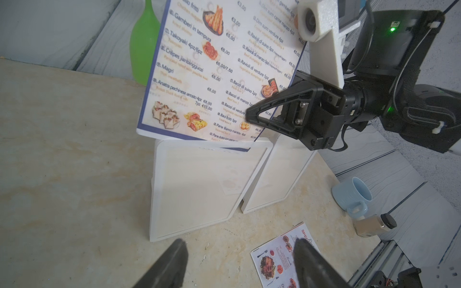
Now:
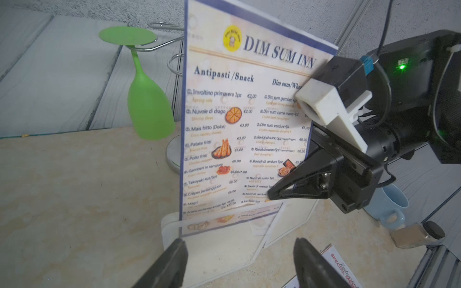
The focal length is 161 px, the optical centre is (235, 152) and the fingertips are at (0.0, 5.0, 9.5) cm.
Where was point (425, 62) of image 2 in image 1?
[409, 32]
